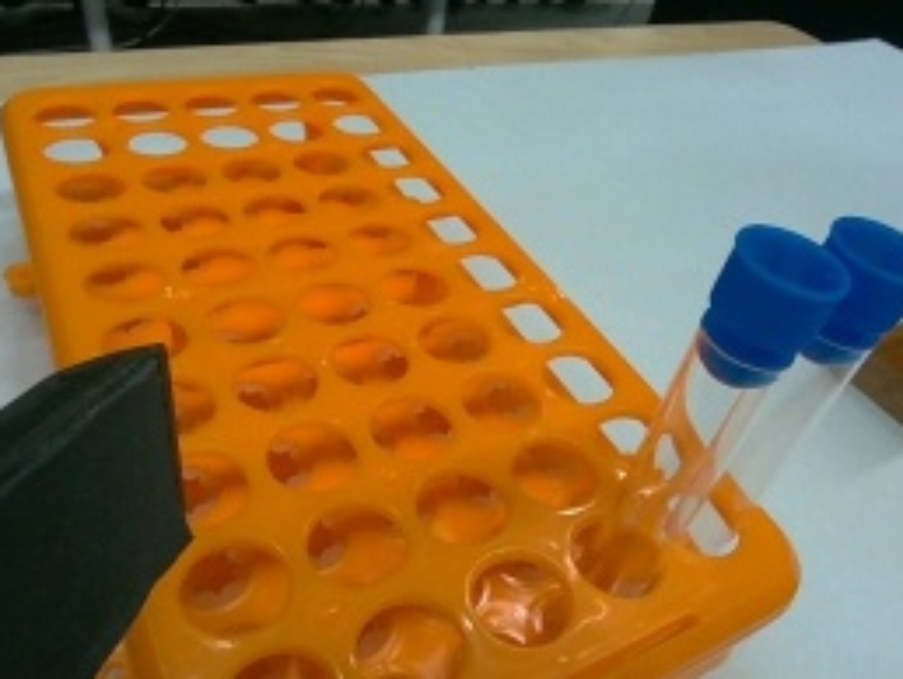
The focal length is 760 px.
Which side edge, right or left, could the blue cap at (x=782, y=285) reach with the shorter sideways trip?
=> Right
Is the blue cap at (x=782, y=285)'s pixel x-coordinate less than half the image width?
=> No
